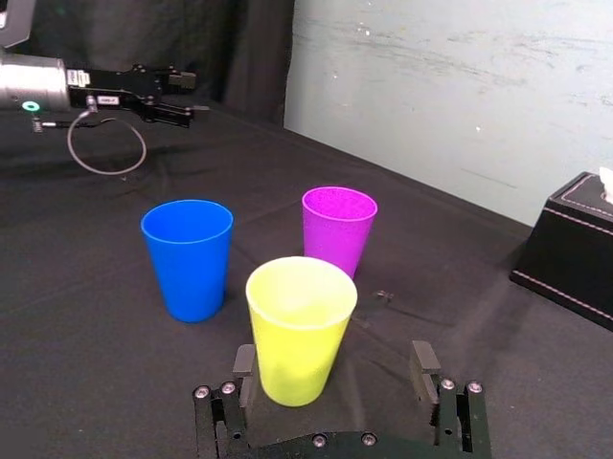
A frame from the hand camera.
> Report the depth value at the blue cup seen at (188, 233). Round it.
In this image, the depth of the blue cup seen at (188, 233) is roughly 0.31 meters.
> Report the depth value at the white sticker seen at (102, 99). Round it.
In this image, the depth of the white sticker seen at (102, 99) is roughly 0.42 meters.
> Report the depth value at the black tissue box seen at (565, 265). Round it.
In this image, the depth of the black tissue box seen at (565, 265) is roughly 0.35 meters.
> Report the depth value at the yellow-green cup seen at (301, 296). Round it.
In this image, the depth of the yellow-green cup seen at (301, 296) is roughly 0.25 meters.
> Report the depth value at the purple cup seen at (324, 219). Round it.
In this image, the depth of the purple cup seen at (324, 219) is roughly 0.29 meters.
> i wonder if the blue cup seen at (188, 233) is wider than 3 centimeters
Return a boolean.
true
